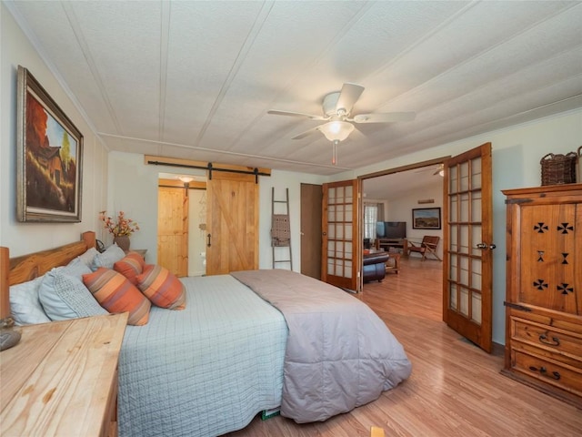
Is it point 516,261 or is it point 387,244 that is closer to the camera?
point 516,261

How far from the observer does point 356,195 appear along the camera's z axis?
4.56 m

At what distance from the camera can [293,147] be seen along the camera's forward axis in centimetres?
341

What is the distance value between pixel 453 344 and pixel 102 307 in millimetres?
3170

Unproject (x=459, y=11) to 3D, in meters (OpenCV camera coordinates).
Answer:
(0.84, -1.03, 1.22)

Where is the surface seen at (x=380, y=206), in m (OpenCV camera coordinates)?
(3.89, -0.53, 10.63)

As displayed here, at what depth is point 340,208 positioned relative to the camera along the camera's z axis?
4895 mm

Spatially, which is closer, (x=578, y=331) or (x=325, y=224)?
(x=578, y=331)

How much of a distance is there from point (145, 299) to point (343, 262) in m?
3.79

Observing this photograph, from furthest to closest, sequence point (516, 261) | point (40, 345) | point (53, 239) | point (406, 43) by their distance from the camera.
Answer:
point (516, 261), point (53, 239), point (406, 43), point (40, 345)

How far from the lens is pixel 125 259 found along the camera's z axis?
1.92 metres

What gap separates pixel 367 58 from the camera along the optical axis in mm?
1555

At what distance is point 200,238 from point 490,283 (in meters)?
5.16

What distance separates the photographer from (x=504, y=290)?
257 cm

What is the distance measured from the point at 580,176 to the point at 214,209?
4426mm

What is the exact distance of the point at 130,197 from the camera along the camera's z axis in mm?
3727

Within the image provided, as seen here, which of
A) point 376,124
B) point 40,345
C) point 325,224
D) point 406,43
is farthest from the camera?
point 325,224

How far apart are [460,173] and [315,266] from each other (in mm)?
3193

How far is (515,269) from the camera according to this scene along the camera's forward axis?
209cm

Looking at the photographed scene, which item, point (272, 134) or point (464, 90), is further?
point (272, 134)

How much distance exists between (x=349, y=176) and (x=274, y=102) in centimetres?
310

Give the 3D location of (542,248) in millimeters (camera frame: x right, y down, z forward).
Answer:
(2036, 239, 1985)

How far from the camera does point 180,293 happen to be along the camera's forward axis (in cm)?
180
